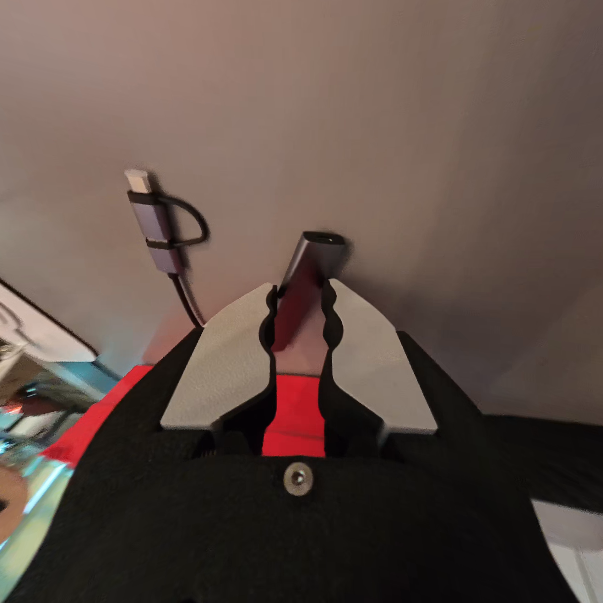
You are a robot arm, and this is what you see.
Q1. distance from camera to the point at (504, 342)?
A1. 14.2 cm

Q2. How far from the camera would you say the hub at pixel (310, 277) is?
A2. 13.4 cm

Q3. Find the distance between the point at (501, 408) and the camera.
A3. 18.5 cm

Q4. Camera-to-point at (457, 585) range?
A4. 3.8 cm

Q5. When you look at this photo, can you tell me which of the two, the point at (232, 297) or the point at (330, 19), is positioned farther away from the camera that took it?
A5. the point at (232, 297)

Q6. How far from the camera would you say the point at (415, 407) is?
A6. 6.7 cm

